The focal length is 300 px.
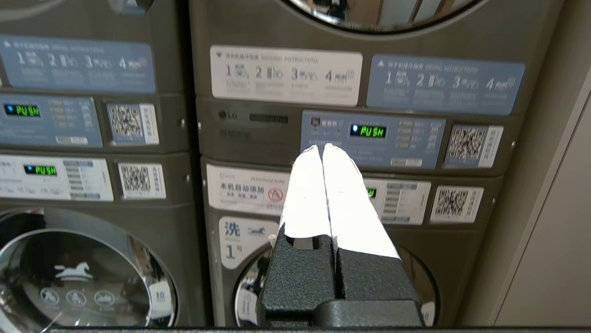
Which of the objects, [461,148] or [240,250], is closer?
[461,148]

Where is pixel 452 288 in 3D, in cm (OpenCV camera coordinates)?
(40.1, 31.1, 76.6)

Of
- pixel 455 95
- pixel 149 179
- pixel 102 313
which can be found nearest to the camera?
pixel 455 95

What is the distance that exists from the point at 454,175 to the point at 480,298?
41.2cm

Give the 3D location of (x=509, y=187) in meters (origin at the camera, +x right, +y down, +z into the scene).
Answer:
(0.497, 0.047, 0.695)

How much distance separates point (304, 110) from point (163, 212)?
426 mm

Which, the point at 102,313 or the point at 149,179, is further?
the point at 102,313

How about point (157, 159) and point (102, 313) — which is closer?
point (157, 159)

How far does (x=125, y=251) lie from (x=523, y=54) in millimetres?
973

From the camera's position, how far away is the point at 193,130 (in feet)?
2.255

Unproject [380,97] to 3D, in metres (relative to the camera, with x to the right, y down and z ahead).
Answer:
(0.159, -0.131, 0.566)

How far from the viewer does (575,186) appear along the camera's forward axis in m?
0.622

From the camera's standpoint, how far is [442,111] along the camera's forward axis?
57.5 cm

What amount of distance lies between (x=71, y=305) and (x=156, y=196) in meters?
0.455

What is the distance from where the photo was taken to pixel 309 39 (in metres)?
0.537

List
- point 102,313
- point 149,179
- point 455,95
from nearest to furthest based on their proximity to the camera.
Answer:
point 455,95 < point 149,179 < point 102,313

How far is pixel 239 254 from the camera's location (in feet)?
2.411

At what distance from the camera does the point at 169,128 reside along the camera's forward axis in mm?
651

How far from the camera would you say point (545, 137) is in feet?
2.026

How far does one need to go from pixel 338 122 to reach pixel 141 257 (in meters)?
0.608

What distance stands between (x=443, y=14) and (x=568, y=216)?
1.710 feet

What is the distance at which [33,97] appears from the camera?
60.6 cm

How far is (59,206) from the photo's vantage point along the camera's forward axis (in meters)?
0.702
